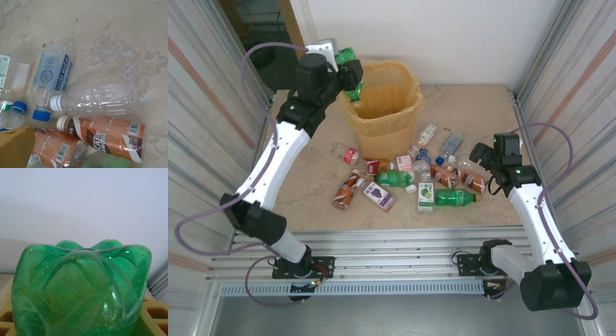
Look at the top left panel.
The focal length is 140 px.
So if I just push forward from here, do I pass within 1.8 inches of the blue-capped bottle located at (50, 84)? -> no
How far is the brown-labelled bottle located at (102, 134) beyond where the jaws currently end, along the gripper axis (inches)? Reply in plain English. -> The gripper's remaining advance to be level with the brown-labelled bottle located at (102, 134) is 3.4 inches.
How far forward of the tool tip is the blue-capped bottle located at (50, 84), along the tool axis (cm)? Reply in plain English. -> Measured along the approach axis, the fingertips are short of the blue-capped bottle located at (50, 84) by 16.8 centimetres.
